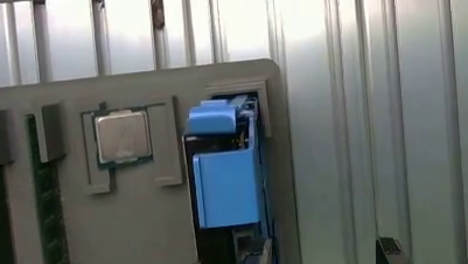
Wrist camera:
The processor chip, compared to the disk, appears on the left side in the image.
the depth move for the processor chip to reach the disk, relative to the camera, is closer
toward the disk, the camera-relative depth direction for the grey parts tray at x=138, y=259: closer
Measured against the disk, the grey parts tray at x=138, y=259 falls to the left in the image.
